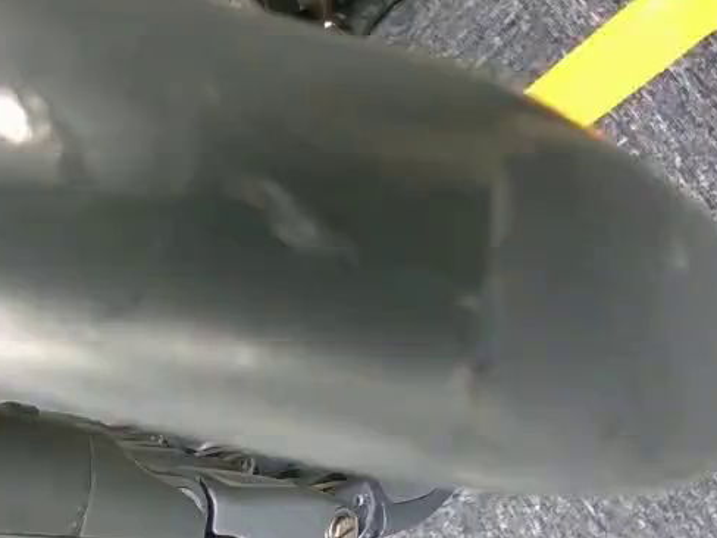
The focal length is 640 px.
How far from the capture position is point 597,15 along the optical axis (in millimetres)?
597

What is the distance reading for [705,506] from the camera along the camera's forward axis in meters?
0.589

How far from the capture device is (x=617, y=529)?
620mm

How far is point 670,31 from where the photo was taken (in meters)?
0.575

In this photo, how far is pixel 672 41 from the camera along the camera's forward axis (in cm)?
57.5

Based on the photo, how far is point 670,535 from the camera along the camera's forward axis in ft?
1.976

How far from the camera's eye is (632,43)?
0.587m

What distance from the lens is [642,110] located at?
58.5cm

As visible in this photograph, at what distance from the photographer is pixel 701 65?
565mm
